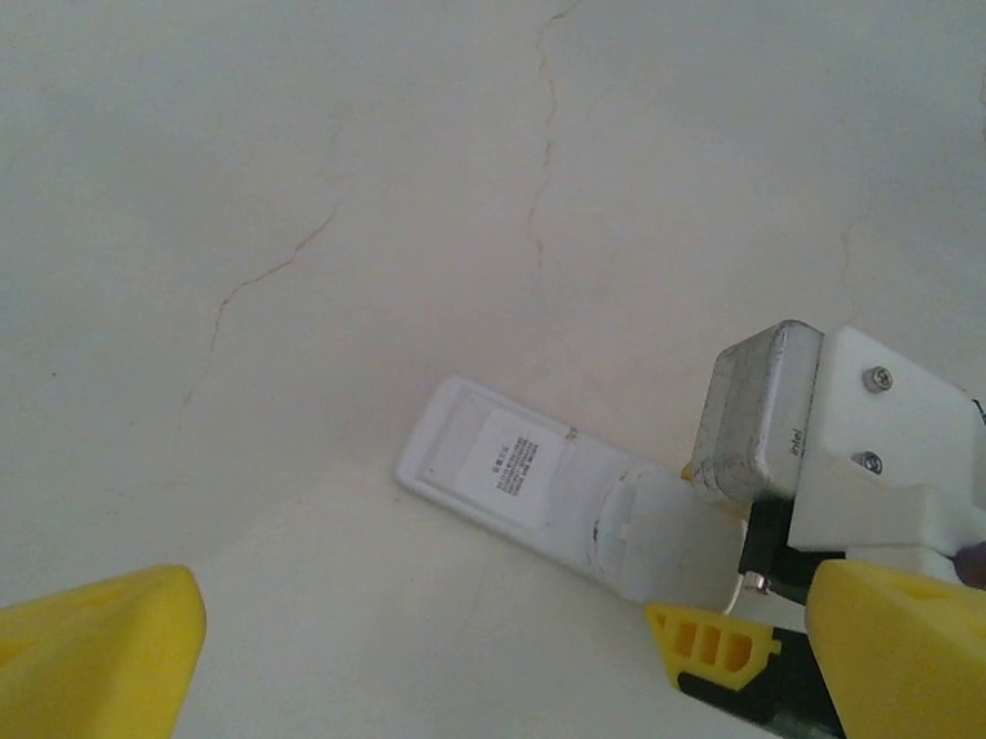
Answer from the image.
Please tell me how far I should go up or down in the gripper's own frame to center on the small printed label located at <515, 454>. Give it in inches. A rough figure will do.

down 3 inches

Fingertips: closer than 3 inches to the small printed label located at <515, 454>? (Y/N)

N

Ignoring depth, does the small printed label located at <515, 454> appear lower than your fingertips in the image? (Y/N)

N

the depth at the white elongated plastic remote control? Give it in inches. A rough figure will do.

10 inches

